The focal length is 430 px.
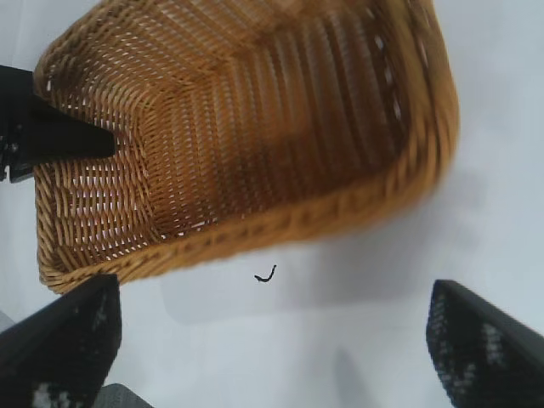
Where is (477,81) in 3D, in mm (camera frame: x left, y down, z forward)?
(-125, -72, 271)

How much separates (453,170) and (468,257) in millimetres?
54

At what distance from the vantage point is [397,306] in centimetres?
29.3

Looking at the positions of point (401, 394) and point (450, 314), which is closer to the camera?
point (450, 314)

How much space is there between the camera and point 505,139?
0.260 metres

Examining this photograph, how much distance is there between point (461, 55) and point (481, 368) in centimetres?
23.3

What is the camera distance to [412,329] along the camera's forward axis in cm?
28.6

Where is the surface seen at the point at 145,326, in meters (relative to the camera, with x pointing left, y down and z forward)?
(0.129, 0.129, 0.444)

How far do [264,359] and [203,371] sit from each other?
7.3 centimetres

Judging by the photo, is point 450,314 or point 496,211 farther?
point 496,211

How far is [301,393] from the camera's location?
33.3cm

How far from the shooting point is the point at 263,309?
0.358 m

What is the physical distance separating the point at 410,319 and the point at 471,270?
0.051 meters

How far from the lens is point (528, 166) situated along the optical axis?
25.3 centimetres

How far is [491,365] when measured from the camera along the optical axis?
0.305 ft

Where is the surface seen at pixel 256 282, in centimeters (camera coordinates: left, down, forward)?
(1.5, 7.0, 36.3)

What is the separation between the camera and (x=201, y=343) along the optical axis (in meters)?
0.399

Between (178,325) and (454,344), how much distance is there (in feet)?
1.137

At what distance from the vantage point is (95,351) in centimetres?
10.7

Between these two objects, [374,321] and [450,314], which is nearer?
[450,314]
